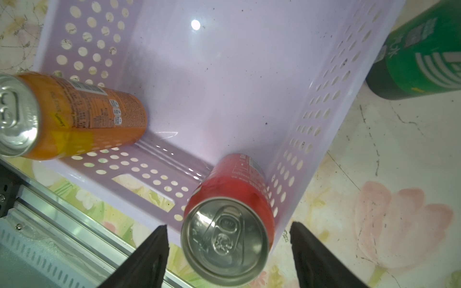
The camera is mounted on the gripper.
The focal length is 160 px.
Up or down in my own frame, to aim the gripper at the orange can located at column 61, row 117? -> Up
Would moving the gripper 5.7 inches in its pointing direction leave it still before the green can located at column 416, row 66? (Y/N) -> N
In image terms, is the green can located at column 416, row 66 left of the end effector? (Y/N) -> N
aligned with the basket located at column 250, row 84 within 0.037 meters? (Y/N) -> N
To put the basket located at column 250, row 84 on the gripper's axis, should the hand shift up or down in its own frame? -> Up
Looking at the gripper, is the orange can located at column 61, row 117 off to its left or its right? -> Left
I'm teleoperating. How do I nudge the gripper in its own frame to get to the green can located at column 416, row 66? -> Right: 14.1 centimeters / up: 8.0 centimeters / forward: 7.0 centimeters
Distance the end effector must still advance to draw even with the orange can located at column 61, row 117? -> ~5.1 centimeters
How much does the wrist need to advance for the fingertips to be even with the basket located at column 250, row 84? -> ~14.5 centimeters
